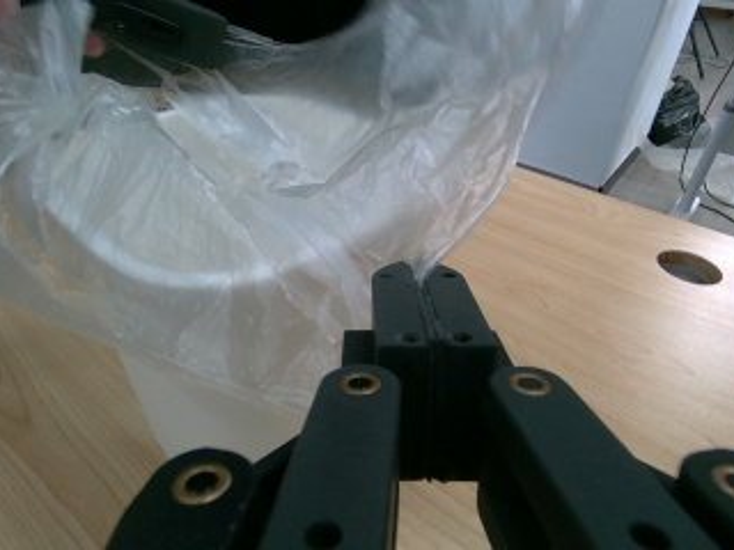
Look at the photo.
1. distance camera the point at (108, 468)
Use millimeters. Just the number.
248
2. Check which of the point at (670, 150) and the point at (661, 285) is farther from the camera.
point at (670, 150)
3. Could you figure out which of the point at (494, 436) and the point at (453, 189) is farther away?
point at (453, 189)
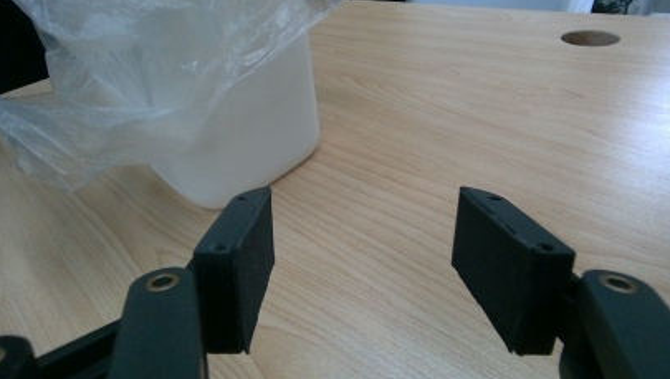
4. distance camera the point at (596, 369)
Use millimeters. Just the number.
61
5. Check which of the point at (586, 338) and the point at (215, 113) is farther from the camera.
point at (215, 113)
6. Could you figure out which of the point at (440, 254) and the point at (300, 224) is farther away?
point at (300, 224)
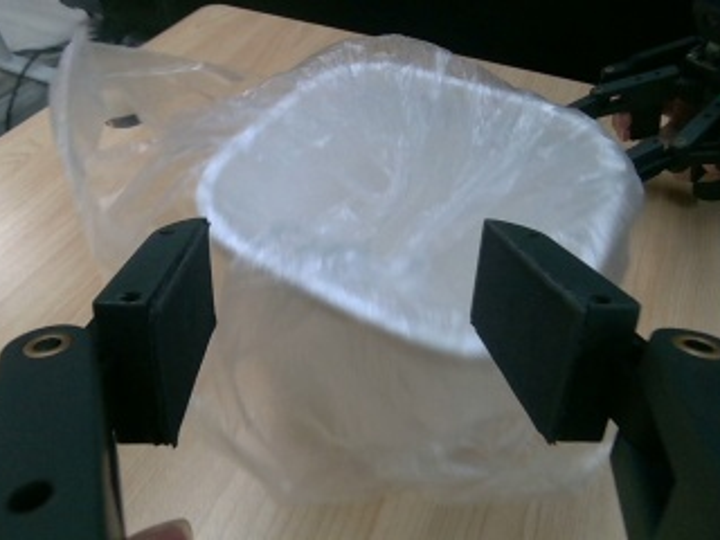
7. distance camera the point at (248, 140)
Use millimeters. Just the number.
177
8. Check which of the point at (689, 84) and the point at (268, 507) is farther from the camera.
point at (689, 84)
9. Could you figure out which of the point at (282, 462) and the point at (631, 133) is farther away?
point at (631, 133)
